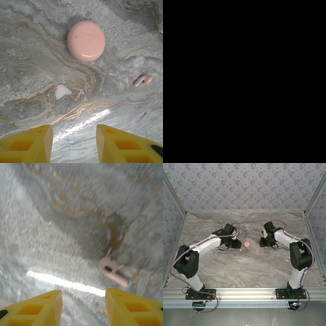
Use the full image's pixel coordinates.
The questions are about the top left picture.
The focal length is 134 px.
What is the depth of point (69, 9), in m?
0.17
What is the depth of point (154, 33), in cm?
21.8
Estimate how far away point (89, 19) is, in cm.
17.8
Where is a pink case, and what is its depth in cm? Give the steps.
Location: (86, 41)
Endpoints: (86, 20), (86, 61)
Span in the image = 61 - 20 = 41 px
Physical span ≈ 4.9 cm
Depth = focal length · physical span / span in the image = 134 · 4.9 / 41 = 16.0 cm
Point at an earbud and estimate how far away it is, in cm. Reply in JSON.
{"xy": [143, 79], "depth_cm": 21.1}
